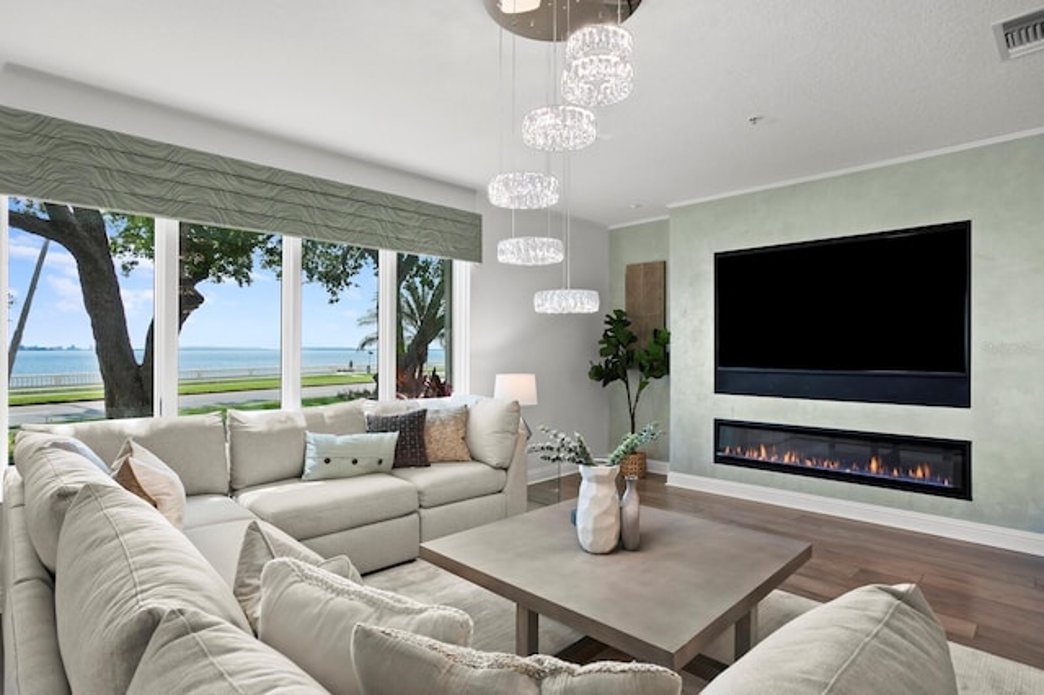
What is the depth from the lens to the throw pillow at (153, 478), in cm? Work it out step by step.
Opposite edges: (112, 463), (184, 516)
Physical span parallel to the image plane ~ 33.3 cm
Apparent span = sqrt((184 - 112)**2 + (516 - 463)**2) = 89 px
Focal length ~ 560 px
Depth = focal length * physical span / apparent span = 560 * 33.3 / 89 = 209.5 cm
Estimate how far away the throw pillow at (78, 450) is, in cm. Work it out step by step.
Opposite edges: (50, 443), (112, 473)
Physical span parallel to the image plane ~ 25.2 cm
Apparent span = sqrt((112 - 50)**2 + (473 - 443)**2) = 69 px
Depth = focal length * physical span / apparent span = 560 * 25.2 / 69 = 204.5 cm
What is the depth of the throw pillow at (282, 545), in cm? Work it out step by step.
Opposite edges: (240, 608), (349, 558)
Physical span parallel to the image plane ~ 25.6 cm
Apparent span = sqrt((349 - 240)**2 + (608 - 558)**2) = 120 px
Depth = focal length * physical span / apparent span = 560 * 25.6 / 120 = 119.5 cm
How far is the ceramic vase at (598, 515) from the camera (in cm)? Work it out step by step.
Opposite edges: (599, 464), (598, 554)
Physical span parallel to the image plane ~ 35.2 cm
Apparent span = sqrt((599 - 598)**2 + (554 - 464)**2) = 90 px
Depth = focal length * physical span / apparent span = 560 * 35.2 / 90 = 219.0 cm
